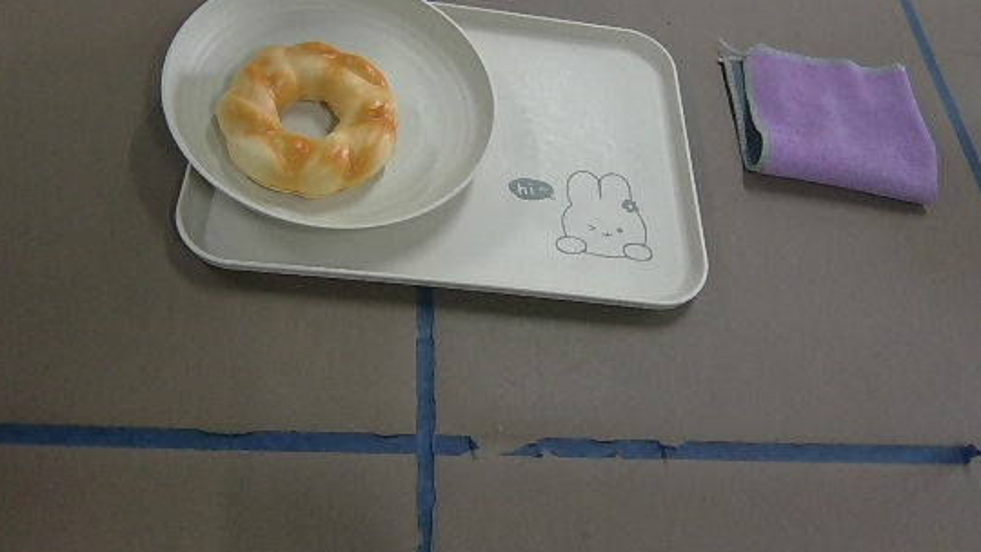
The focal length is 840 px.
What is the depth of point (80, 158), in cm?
48.8
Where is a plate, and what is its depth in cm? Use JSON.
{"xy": [367, 17], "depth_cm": 56.9}
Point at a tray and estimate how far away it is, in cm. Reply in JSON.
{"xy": [576, 209], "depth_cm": 52.4}
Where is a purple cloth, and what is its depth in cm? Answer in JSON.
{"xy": [827, 122], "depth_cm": 58.4}
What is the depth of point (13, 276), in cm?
44.1
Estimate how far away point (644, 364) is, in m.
0.472
